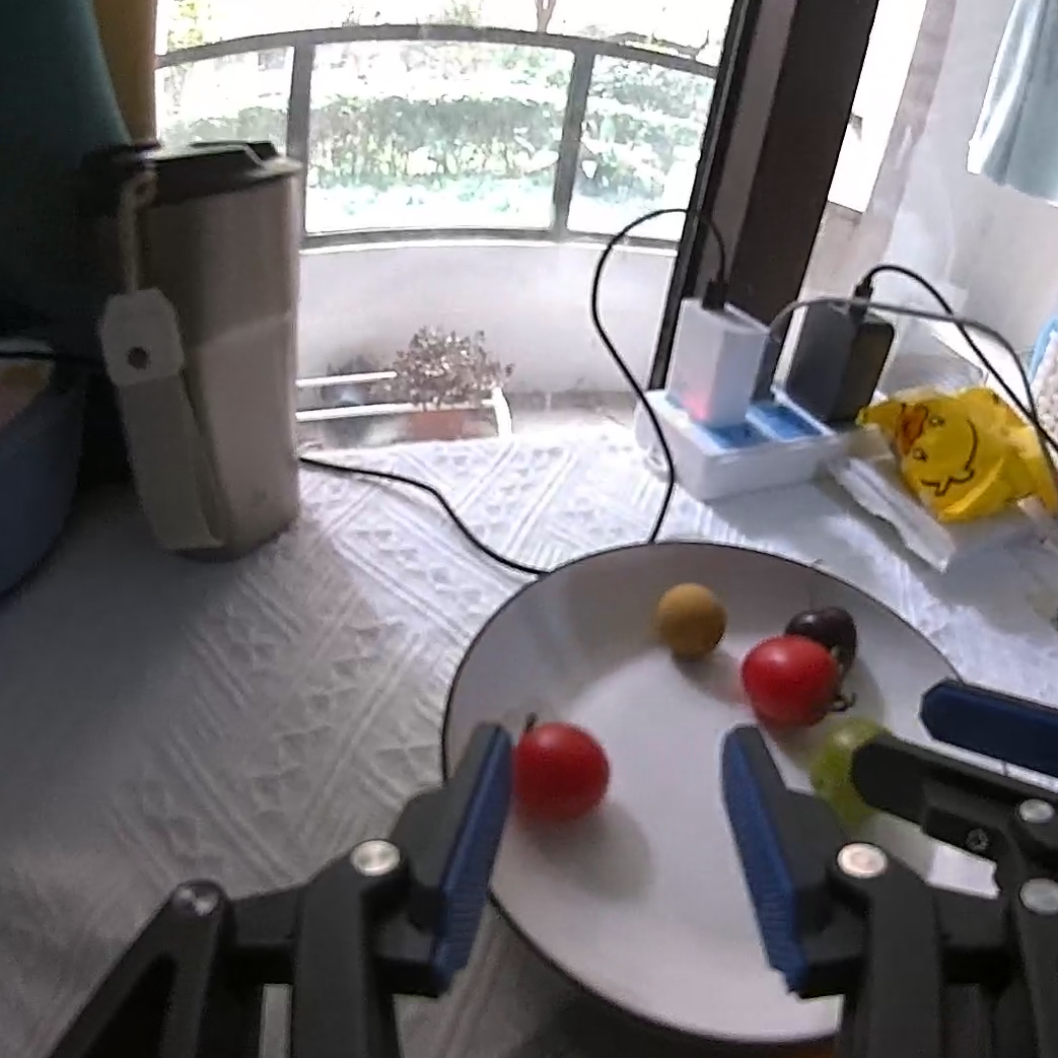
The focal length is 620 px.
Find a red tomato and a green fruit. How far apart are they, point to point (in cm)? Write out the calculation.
Red tomato: pixel (562, 768), depth ≈ 15.8 cm
Green fruit: pixel (832, 764), depth ≈ 16.6 cm
Difference in the image plane ≈ 7.7 cm
Depth difference = 16.6 - 15.8 = 0.8 cm
Distance = sqrt(difference in the image plane^2 + depth difference^2) = sqrt(7.7^2 + 0.8^2) = 7.7 cm
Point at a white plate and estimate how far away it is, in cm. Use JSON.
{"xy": [635, 901], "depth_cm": 15.4}
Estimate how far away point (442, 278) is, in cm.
148.1
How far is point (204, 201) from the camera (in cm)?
13.0
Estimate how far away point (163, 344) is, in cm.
14.6
